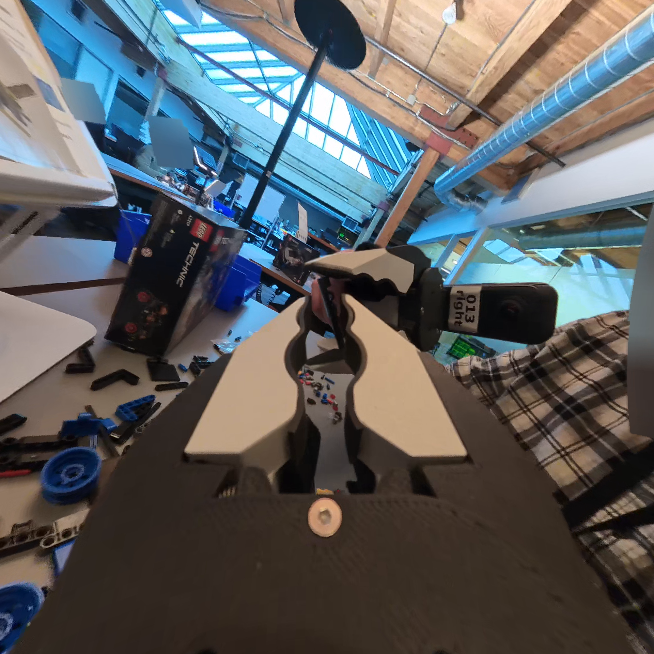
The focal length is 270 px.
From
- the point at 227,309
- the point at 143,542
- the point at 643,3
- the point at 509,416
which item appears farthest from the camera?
the point at 643,3

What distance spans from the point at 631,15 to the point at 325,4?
8.153 feet

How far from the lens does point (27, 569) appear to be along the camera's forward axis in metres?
0.153

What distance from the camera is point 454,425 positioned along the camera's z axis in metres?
0.070

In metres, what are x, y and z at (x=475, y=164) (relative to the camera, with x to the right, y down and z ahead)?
(1.693, -1.857, 3.139)

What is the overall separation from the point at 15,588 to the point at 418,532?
20.9 centimetres

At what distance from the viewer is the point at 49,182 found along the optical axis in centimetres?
20.6

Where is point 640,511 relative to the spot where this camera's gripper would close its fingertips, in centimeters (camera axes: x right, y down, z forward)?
(26.0, 16.9, 7.6)

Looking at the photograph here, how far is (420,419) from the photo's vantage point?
0.072m

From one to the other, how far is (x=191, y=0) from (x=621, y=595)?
5454 millimetres

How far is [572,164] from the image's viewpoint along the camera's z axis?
2.943m

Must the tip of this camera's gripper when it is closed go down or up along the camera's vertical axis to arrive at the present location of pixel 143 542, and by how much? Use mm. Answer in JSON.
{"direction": "down", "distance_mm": 52}

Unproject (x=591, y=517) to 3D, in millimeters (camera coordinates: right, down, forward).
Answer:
(241, 173, 250)

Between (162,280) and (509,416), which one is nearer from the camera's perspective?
(162,280)

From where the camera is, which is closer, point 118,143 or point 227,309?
point 227,309

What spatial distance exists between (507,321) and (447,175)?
445.9 centimetres

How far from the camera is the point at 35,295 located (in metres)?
0.356

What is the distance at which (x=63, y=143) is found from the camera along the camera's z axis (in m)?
0.256

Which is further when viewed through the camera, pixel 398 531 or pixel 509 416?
pixel 509 416

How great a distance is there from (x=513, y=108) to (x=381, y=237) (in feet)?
6.701

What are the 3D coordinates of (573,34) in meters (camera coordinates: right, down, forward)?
(2.045, -2.427, 2.280)

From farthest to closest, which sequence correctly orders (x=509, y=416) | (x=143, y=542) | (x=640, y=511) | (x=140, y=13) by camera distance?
(x=140, y=13), (x=509, y=416), (x=640, y=511), (x=143, y=542)

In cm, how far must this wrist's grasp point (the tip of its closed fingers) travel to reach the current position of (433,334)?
13.5

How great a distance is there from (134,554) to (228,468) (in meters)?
0.020

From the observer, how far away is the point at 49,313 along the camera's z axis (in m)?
0.336

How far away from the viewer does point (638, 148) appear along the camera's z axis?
2.287 metres

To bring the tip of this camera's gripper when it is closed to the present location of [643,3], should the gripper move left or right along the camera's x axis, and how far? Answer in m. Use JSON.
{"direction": "right", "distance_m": 2.207}
